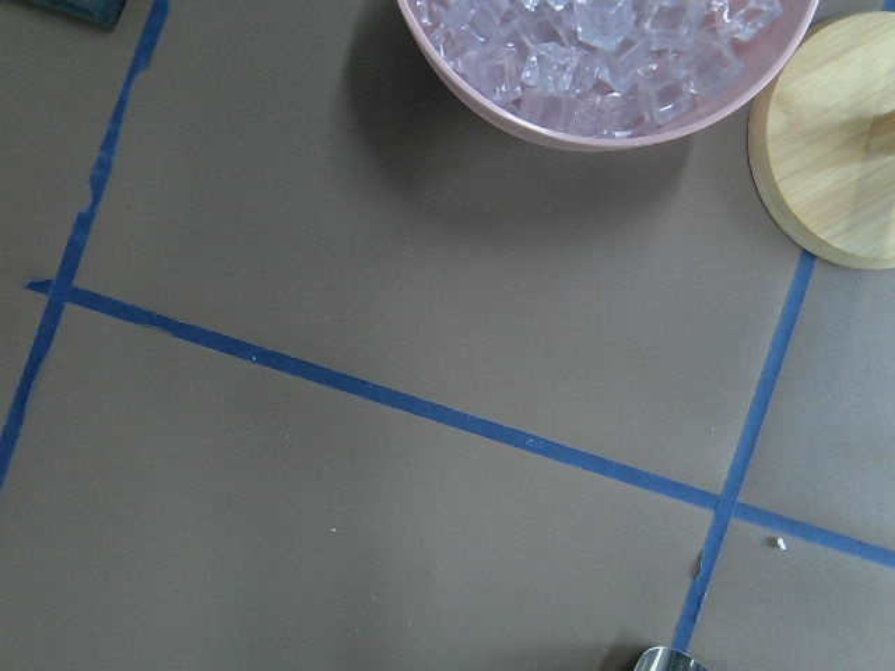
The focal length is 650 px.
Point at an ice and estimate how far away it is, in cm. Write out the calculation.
Position in the image: (597, 27)
Edges: (578, 25), (632, 25)
Span in pixels = 632 - 578 = 54 px
Real span ≈ 2.8 cm
Depth = focal length × real span / span in pixels = 650 × 2.8 / 54 = 33.7 cm
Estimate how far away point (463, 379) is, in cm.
37.3
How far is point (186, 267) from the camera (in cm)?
36.3
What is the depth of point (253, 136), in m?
0.366
